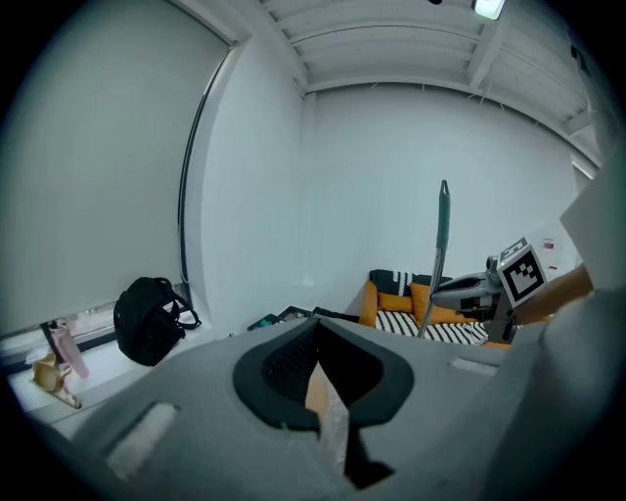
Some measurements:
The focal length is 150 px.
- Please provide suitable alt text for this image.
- Fisheye view from a gripper-mounted camera in a bright room, with a second gripper holding a slender utensil.
- If I'm looking through this camera, how far away is point (253, 276)?
- 105.1 cm.
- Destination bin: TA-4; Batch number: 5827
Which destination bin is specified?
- The specified destination bin is TA-4.
- From where this photo was taken, how far away is point (304, 279)?
- 162.8 cm.
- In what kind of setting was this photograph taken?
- An indoor room with white walls
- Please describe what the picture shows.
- A wide-angle view past a grey gripper shows a white-walled room with a black bag on a ledge, a seat with orange cushions and striped fabric, and another gripper bearing a black-and-white marker and holding a slender utensil.
- Please tell me the depth of the sofa at (411, 298) as seen from the camera.
- 108.3 cm.
